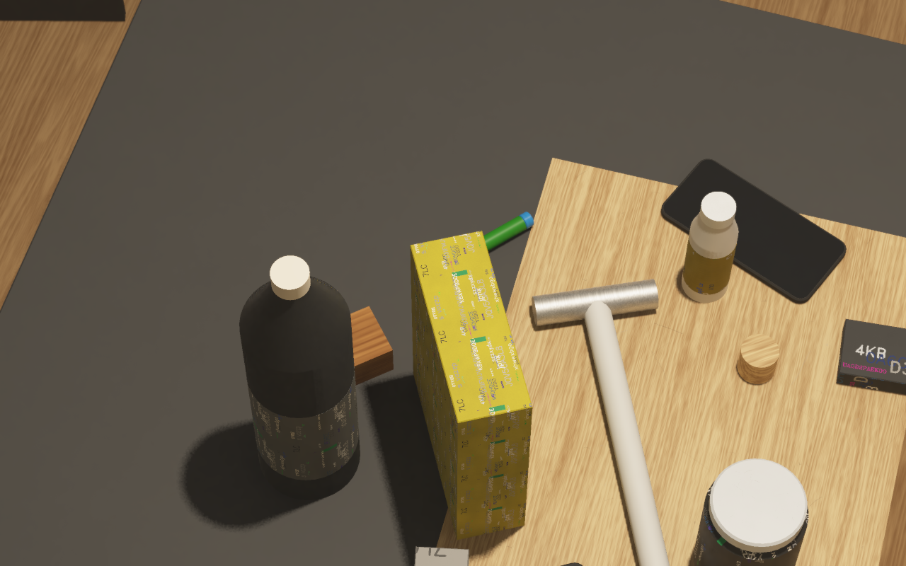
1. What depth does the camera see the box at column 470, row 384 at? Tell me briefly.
1.90 meters.
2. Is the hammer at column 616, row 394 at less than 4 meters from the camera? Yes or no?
Yes.
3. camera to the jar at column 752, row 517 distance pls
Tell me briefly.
1.95 meters.
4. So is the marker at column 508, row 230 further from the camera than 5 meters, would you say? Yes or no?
No.
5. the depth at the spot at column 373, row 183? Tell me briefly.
Depth: 2.26 meters.
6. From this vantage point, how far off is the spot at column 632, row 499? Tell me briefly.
Looks like 2.07 meters.
